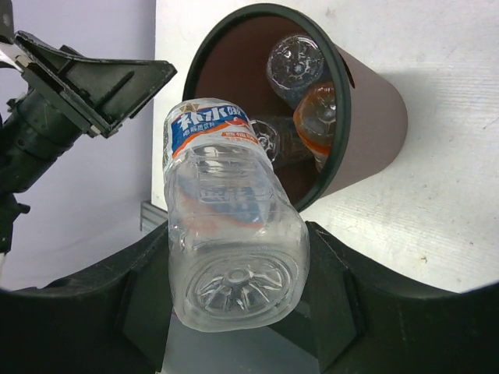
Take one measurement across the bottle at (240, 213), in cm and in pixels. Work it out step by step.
True span ≈ 5.4 cm
Edge pixels: (169, 217), (296, 210)
Span in the image = √((296 - 169)² + (217 - 210)²) = 127 px
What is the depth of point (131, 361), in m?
0.08
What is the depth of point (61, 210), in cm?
74.0
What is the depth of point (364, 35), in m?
0.44
